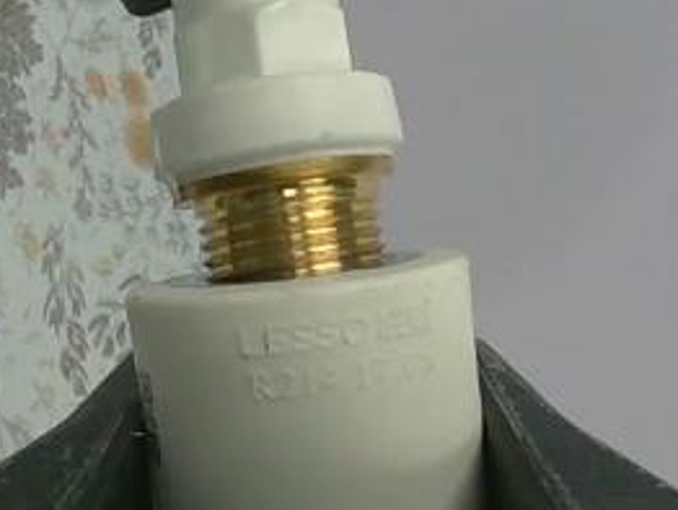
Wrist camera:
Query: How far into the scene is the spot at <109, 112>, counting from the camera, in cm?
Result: 69.0 cm
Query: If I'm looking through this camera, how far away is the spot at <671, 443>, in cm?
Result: 59.0 cm
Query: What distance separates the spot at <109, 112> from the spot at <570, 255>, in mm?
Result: 321 mm
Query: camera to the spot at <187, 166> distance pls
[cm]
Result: 10.8 cm
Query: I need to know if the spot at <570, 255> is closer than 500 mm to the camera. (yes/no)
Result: no
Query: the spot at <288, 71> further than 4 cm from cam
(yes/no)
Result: yes
